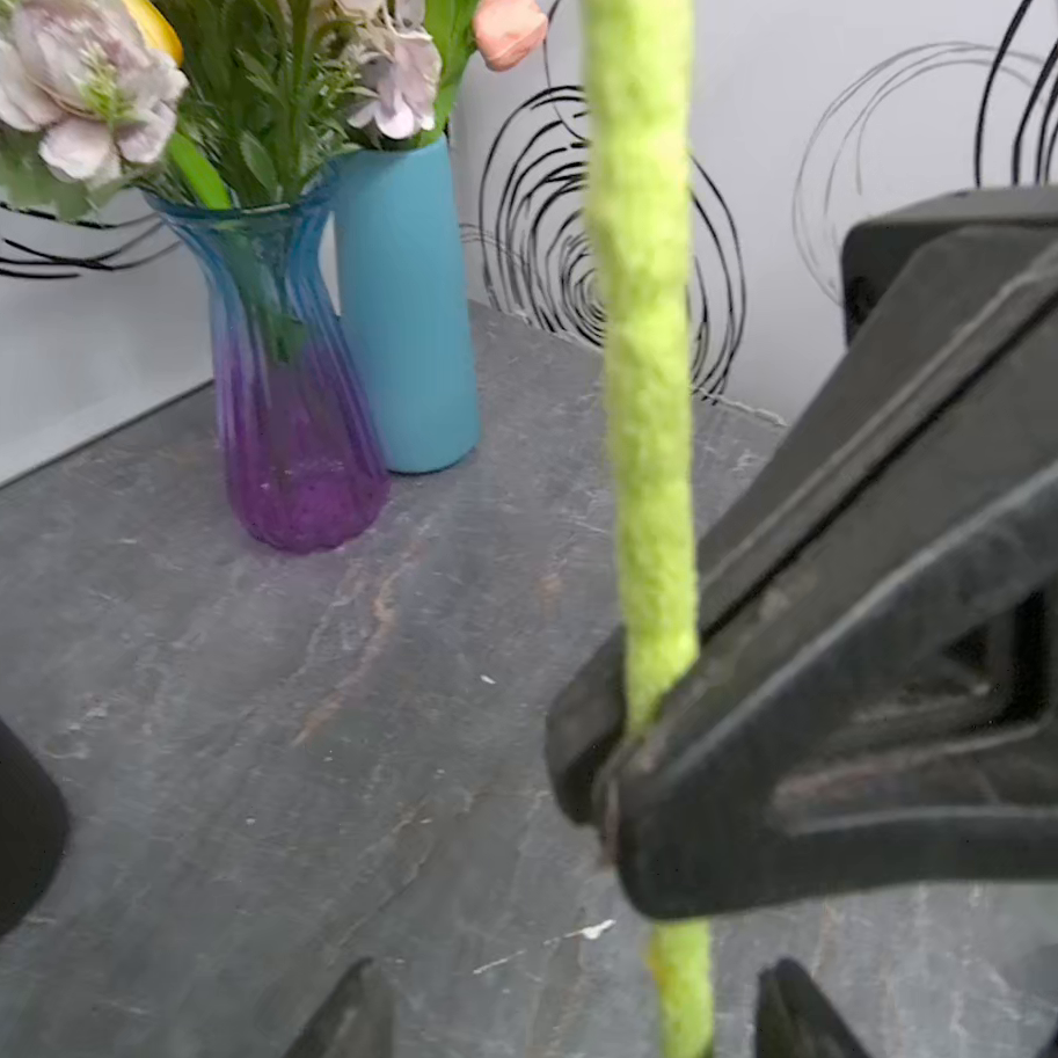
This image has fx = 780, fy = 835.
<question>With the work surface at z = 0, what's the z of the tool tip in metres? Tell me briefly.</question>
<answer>I'd estimate 0.272 metres.</answer>
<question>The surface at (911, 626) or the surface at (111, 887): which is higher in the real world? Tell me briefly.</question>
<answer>The surface at (911, 626) is higher.</answer>
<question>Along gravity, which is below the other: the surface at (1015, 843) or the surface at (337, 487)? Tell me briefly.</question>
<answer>The surface at (337, 487) is lower.</answer>
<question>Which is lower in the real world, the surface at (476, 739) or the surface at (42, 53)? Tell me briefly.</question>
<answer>The surface at (476, 739) is lower.</answer>
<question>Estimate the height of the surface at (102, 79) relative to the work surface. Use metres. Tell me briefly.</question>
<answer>It's 0.290 metres up.</answer>
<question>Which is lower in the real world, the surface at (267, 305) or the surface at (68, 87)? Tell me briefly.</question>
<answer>It's the surface at (267, 305).</answer>
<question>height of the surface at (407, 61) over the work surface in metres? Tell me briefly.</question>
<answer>It's 0.271 metres up.</answer>
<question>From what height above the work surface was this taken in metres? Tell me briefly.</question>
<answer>It's 0.374 metres up.</answer>
